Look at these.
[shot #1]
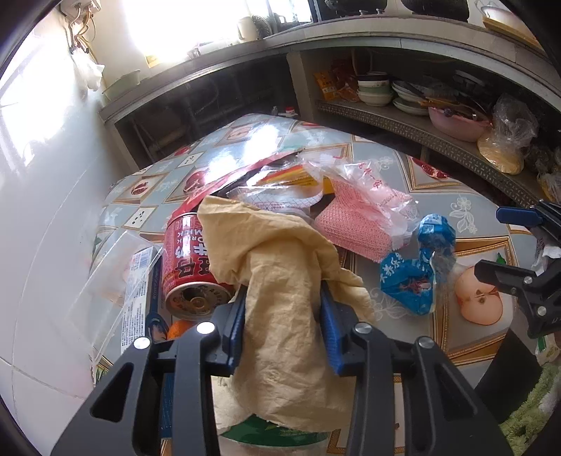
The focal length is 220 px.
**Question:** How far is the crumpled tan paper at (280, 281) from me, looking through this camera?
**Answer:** 10.5 centimeters

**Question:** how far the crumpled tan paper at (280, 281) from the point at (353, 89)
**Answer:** 111.3 centimeters

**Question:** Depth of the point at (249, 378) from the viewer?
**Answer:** 8.2 centimeters

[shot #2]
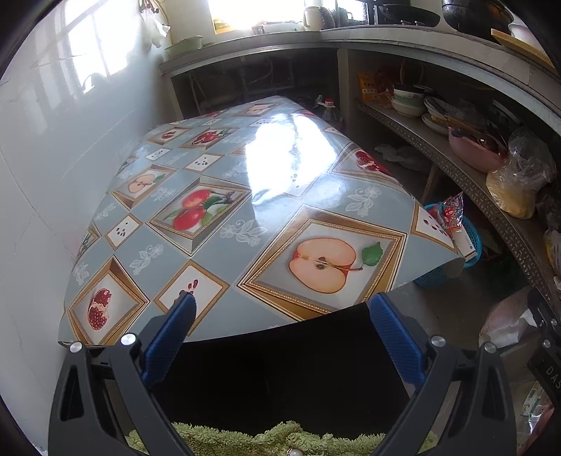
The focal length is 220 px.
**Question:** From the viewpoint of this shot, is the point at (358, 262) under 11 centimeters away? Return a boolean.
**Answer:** false

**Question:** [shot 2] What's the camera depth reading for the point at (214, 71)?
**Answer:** 121.3 centimeters

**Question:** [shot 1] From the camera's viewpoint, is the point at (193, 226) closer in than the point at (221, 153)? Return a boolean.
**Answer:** true

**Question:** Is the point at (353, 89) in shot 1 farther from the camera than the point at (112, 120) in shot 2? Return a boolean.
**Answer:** true

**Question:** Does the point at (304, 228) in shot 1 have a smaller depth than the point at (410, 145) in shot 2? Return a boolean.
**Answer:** true

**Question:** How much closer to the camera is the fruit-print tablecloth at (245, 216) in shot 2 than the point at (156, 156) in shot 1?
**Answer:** 102.0 centimeters

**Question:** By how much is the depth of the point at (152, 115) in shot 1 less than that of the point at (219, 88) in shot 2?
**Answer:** 22.5 centimeters

